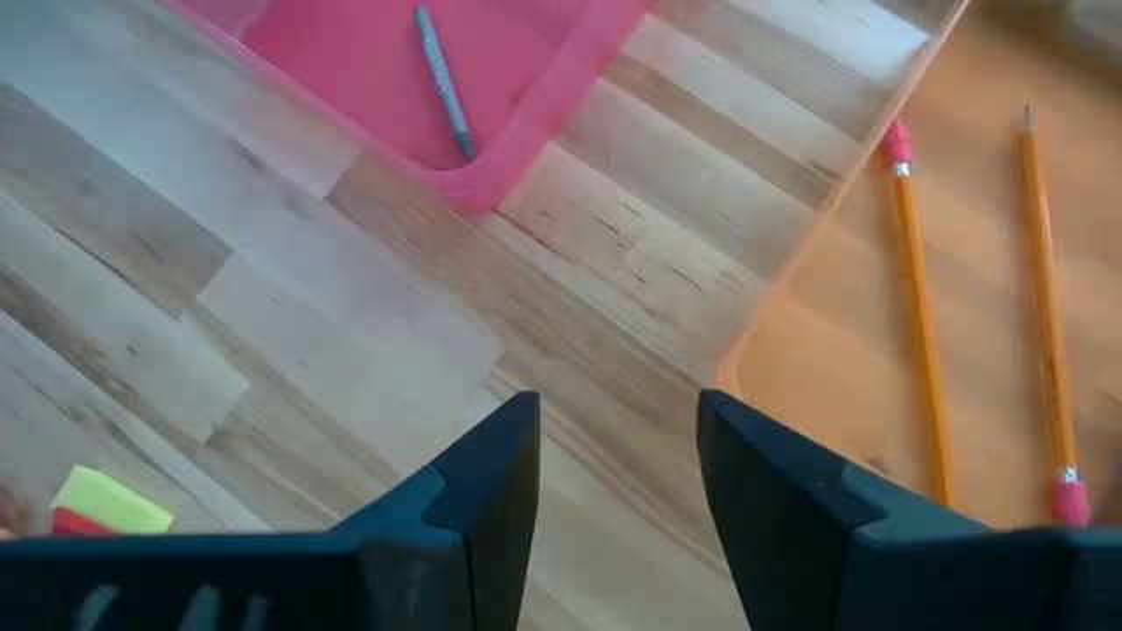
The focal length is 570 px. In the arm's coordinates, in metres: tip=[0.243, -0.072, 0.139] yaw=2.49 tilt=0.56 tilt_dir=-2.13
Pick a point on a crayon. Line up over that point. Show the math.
Crayon: at (442, 79)
Going straight down, the gripper lands at: (618, 425)
Gap right in the picture ≈ -0.085 m
Gap up in the picture ≈ 0.169 m
Picture right, in the arm's axes = (cos(yaw), sin(yaw)) = (cos(2.49), sin(2.49)) = (-0.795, 0.606)
Picture up, in the arm's axes = (-sin(yaw), cos(yaw)) = (-0.606, -0.795)
Move = gap right · picture right + gap up · picture up = -0.085 · (-0.795, 0.606) + 0.169 · (-0.606, -0.795) = (-0.035, -0.186) m
Goal = tip + move = (0.243, -0.072) + (-0.035, -0.186) = (0.208, -0.258) m
Length of the move = √((-0.035)² + (-0.186)²) = 0.189 m
Lined up to begin with (within 0.02 m)? 0.189 ≥ 0.02, so no
